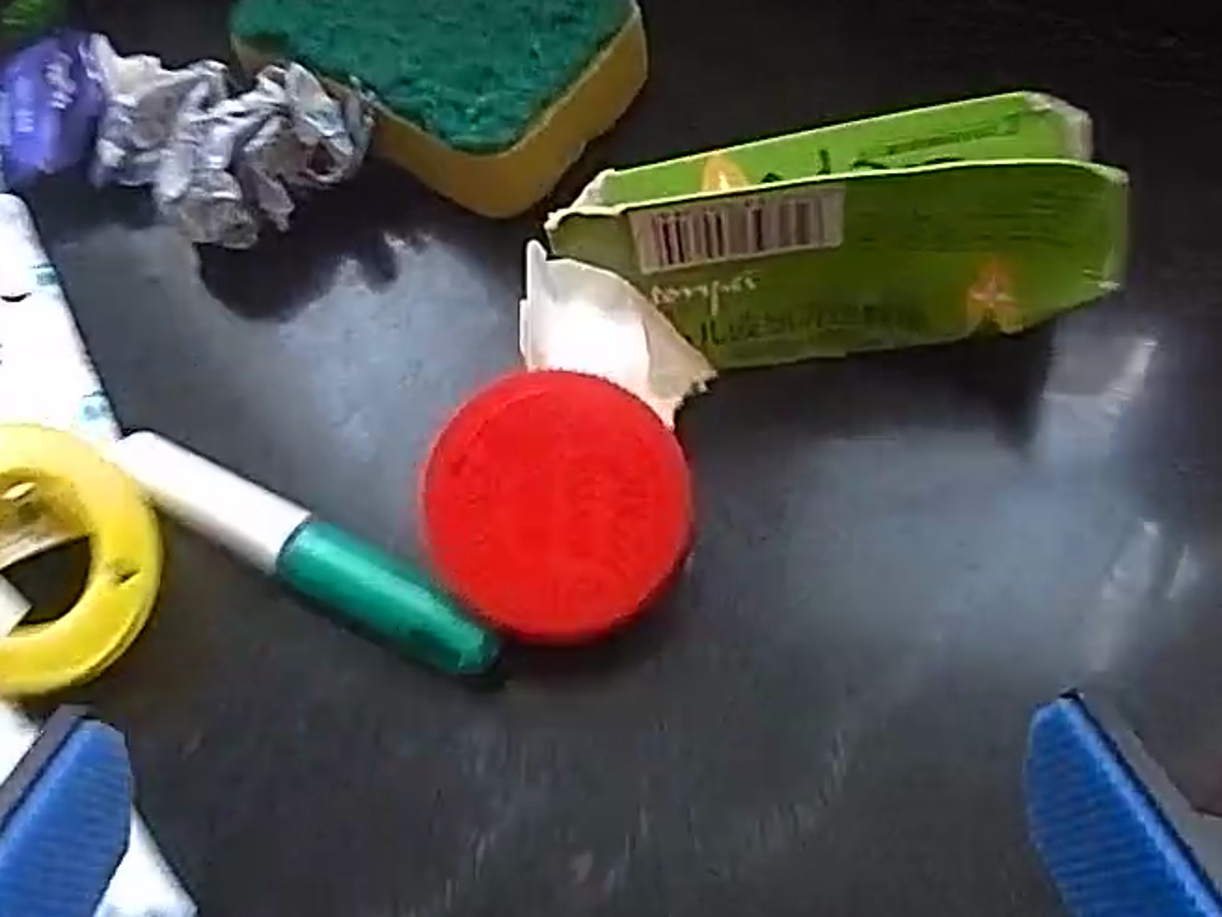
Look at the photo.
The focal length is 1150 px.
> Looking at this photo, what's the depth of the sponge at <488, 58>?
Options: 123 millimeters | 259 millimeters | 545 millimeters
259 millimeters
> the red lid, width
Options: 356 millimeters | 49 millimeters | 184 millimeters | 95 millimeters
49 millimeters
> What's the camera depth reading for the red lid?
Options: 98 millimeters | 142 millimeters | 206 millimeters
206 millimeters
